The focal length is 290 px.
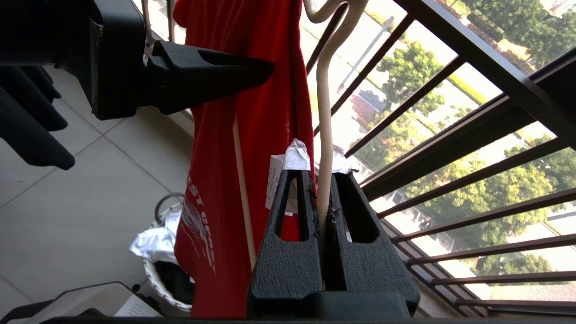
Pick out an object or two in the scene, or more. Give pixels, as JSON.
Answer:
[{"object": "laundry basket", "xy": [157, 276]}]

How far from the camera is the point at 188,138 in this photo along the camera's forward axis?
143.1 cm
